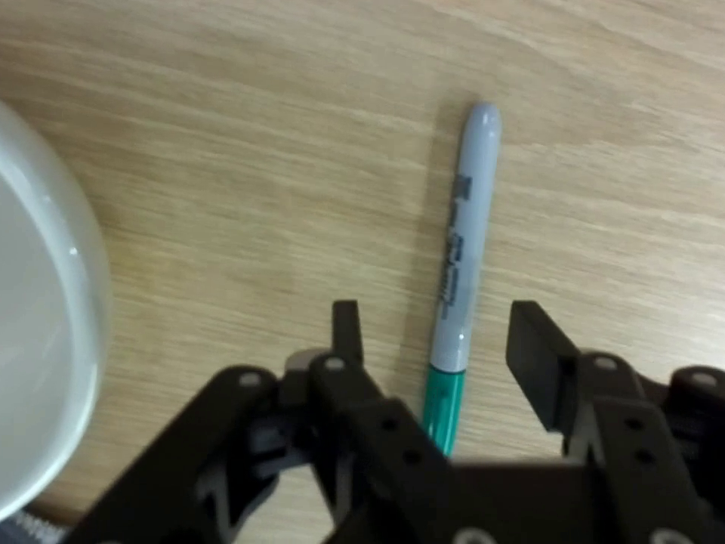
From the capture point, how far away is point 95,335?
4.75 inches

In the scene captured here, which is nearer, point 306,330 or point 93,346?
point 93,346

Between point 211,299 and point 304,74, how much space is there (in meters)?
0.078

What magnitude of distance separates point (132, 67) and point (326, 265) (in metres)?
0.082

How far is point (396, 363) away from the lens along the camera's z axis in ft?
0.640

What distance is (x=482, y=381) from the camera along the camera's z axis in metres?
0.200

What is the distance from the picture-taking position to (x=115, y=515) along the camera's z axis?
8.0cm

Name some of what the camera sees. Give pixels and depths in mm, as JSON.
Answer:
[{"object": "light wood-grain table", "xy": [259, 150], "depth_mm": 167}, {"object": "marker", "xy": [467, 249], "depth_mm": 178}]

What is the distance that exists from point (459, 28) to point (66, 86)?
0.114 meters

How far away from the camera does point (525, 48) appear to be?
16.4 cm

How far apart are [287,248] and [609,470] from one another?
117mm

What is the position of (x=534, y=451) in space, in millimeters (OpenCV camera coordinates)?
(64, 67, 212)

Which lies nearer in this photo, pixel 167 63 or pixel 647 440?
pixel 647 440

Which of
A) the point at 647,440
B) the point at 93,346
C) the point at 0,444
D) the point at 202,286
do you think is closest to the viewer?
the point at 647,440

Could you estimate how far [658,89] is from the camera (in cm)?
17.1

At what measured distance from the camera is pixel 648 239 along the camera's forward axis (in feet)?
0.612

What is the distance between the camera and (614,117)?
0.172 m

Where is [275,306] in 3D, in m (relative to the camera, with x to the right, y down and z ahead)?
(-0.029, 0.012, 0.185)
